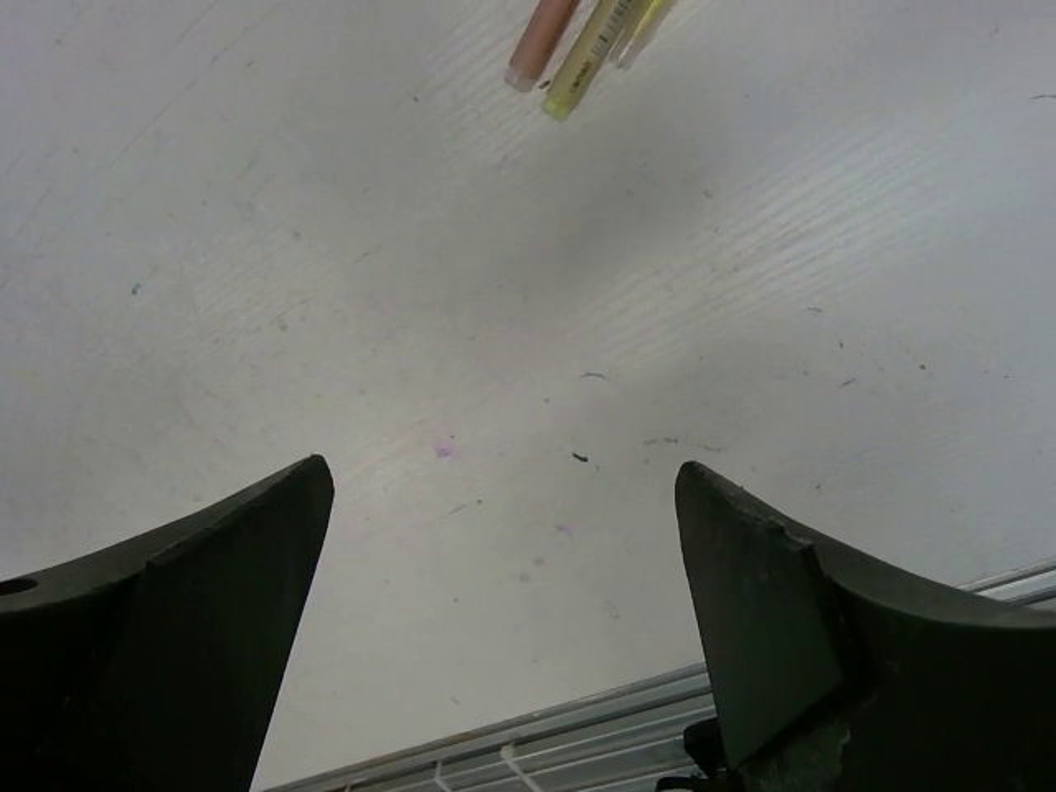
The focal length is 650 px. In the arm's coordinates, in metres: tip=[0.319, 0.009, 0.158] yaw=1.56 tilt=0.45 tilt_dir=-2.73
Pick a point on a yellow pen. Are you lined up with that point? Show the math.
Yellow pen: pixel (588, 53)
Where the gripper would land: (581, 290)
Gap right in the image ≈ -0.001 m
Gap up in the image ≈ 0.090 m
Image right, in the arm's axes = (cos(yaw), sin(yaw)) = (cos(1.56), sin(1.56)) = (0.011, 1.000)
Image up, in the arm's axes = (-sin(yaw), cos(yaw)) = (-1.000, 0.011)
Move = gap right × image right + gap up × image up = -0.001 × (0.011, 1.000) + 0.090 × (-1.000, 0.011) = (-0.090, 0.000) m
New position = tip + move = (0.319, 0.009) + (-0.090, 0.000) = (0.229, 0.009) m
Distance to move = √((-0.090)² + 0.000²) = 0.090 m
Lined up (within 0.02 m)? 0.090 ≥ 0.02, so no
